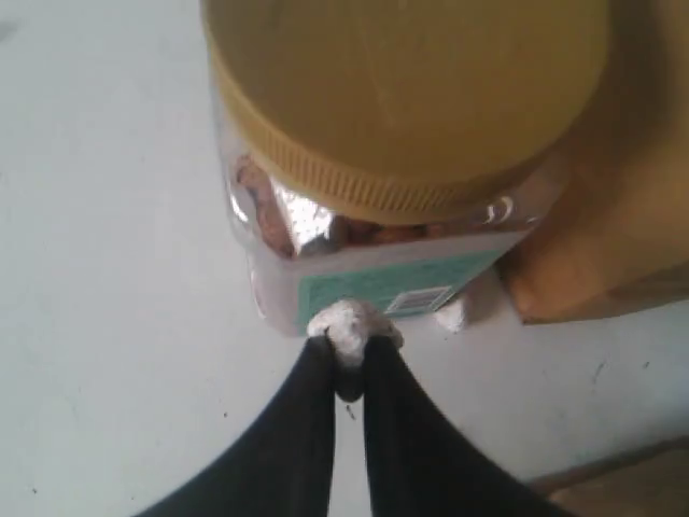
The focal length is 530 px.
Estimate the distance that separates the point at x=261, y=105 and the point at x=458, y=423.
A: 34 cm
B: 19 cm
B
Estimate the distance that separates the point at x=194, y=70 and the point at x=467, y=103.
A: 23 cm
B: 12 cm
C: 3 cm
D: 6 cm
A
Estimate the distance that separates the point at x=433, y=173 and the point at x=45, y=171.
A: 17 cm
B: 12 cm
C: 24 cm
C
Let me know the depth of the point at x=467, y=103.
A: 12 cm
B: 7 cm
A
Please tell me the depth of the point at x=45, y=171 as seen from the camera.
A: 42 cm
B: 18 cm
C: 28 cm
D: 64 cm
C
depth check: the point at x=433, y=173 vs the point at x=458, y=423, which is farther
A: the point at x=433, y=173
B: the point at x=458, y=423
B
Assess if the point at x=194, y=70 is at a larger distance from the camera than the point at x=377, y=245.
A: Yes
B: No
A
How far does the point at x=261, y=105 lie from the point of view of this shot?
A: 46 cm
B: 18 cm
C: 28 cm
D: 11 cm
D
